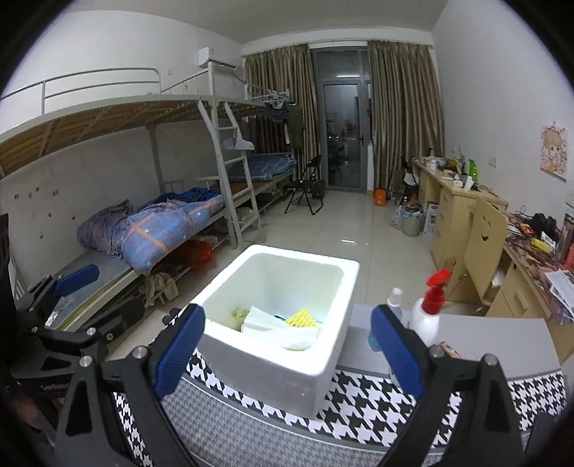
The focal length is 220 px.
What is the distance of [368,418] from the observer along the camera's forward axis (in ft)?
0.728

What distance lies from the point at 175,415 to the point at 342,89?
13.313 ft

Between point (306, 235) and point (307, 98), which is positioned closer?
point (306, 235)

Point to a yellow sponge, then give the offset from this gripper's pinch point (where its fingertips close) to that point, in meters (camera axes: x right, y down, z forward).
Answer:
(303, 318), offset (0.022, 0.068, 0.171)

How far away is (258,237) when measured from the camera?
2.370 meters

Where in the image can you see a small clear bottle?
(395, 300)

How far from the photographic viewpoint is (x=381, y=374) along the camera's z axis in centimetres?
28.4

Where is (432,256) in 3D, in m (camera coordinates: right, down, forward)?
(1.384, 0.114, 1.771)

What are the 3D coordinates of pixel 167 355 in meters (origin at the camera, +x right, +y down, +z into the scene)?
(-0.047, 0.044, 0.069)

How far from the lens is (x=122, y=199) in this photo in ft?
5.746

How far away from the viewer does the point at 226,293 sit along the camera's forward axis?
281 millimetres

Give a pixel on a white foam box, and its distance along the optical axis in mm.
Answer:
[273, 374], 183 mm

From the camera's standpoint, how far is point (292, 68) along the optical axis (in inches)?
110.06

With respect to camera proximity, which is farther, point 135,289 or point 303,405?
point 135,289

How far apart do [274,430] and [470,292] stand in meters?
1.558

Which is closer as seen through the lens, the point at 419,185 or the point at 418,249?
the point at 418,249

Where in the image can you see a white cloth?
[276,331]

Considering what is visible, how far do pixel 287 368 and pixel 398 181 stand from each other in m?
3.251

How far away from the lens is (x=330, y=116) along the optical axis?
10.582 feet

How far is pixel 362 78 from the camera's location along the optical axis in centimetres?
267.6

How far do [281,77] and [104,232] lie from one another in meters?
3.461
